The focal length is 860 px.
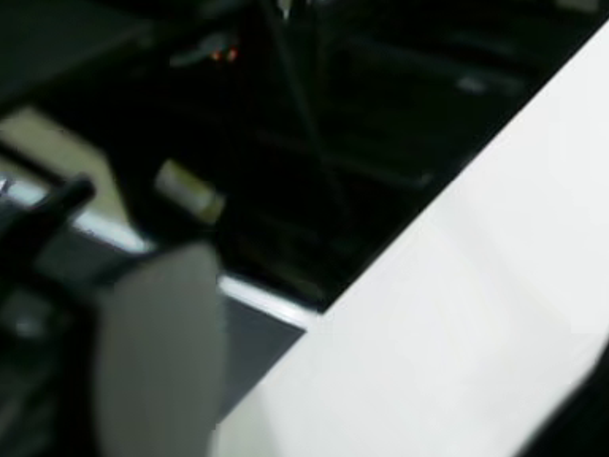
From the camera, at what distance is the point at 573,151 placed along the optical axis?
1.692 feet

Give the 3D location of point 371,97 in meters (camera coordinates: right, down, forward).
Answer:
(0.083, -0.148, 1.033)

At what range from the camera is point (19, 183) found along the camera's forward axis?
1.28 metres

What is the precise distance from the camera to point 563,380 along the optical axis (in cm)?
37.1

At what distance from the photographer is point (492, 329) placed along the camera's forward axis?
0.41 metres

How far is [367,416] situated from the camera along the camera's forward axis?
373mm

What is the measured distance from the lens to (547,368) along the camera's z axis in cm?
37.8

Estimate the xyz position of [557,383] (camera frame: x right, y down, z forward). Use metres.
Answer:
(0.114, 0.069, 0.370)

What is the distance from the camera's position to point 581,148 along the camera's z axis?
20.38 inches

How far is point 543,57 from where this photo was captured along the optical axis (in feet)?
3.48

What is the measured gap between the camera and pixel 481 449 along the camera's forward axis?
347 mm

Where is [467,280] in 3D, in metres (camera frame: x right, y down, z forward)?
(0.084, 0.027, 0.437)
